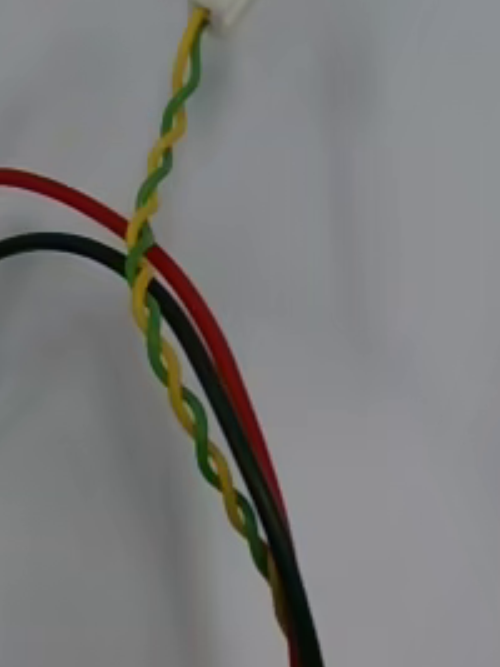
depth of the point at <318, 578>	14 cm
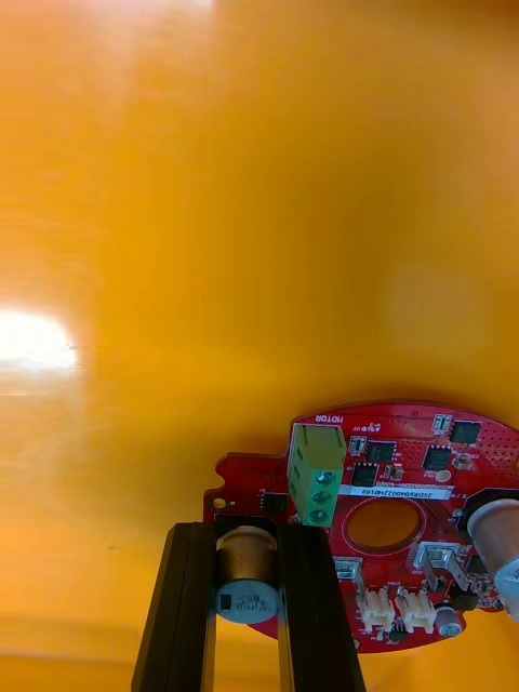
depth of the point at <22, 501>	13 cm
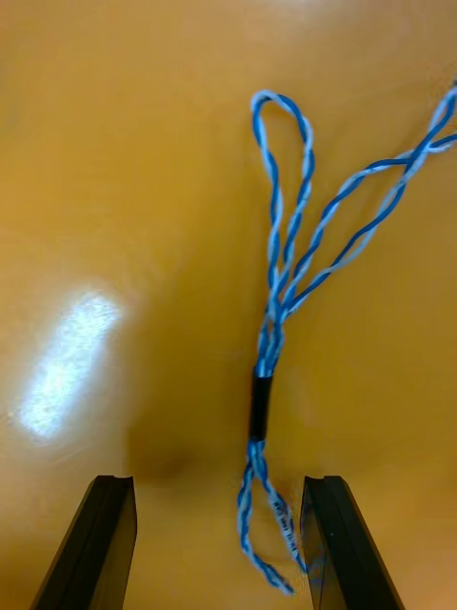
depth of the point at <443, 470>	11 cm
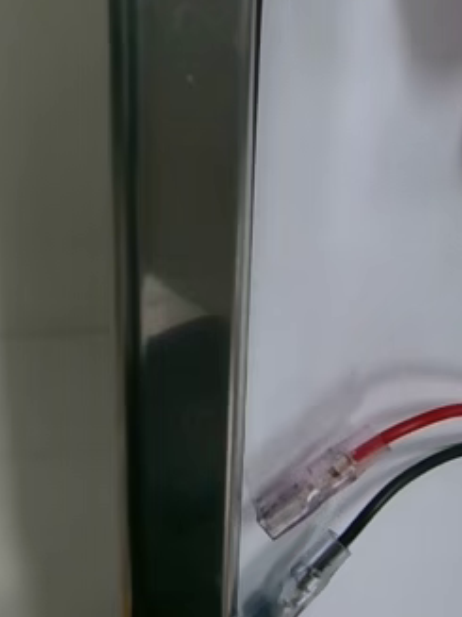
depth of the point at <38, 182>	9 cm
